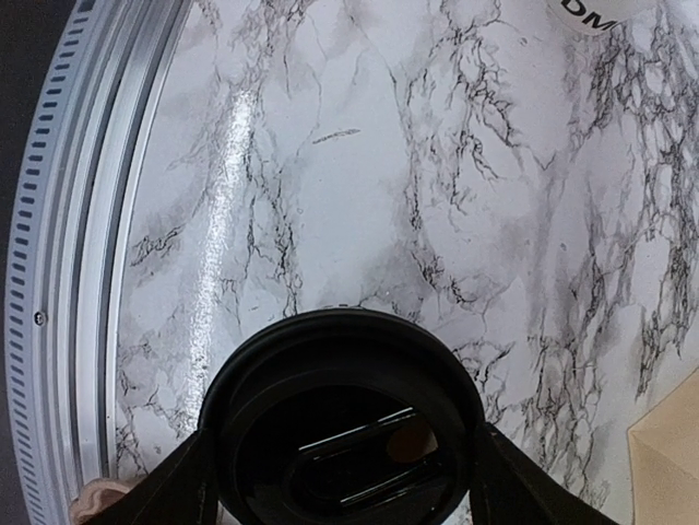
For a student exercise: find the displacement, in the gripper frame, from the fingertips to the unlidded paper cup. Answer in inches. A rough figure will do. Right 7 in / up 6 in / forward 7 in.
